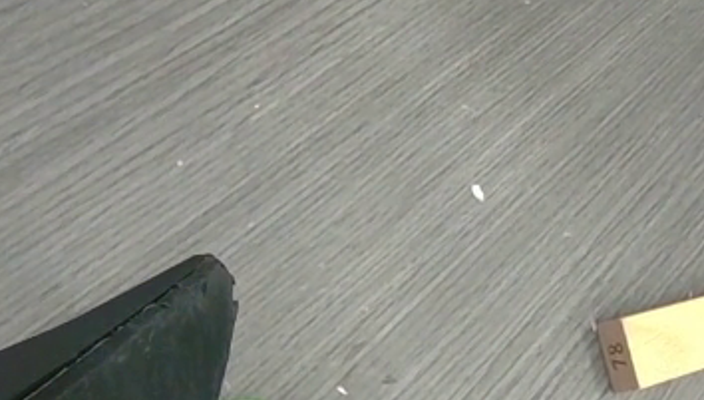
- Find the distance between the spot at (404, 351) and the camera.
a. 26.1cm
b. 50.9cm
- a
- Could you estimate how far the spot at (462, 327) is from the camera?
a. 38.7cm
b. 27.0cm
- b
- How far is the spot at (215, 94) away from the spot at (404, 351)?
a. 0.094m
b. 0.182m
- a
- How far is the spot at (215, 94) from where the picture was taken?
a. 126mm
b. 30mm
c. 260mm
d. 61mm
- c
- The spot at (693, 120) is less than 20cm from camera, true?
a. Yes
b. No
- b
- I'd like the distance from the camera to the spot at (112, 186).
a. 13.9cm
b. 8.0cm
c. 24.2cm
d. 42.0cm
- c
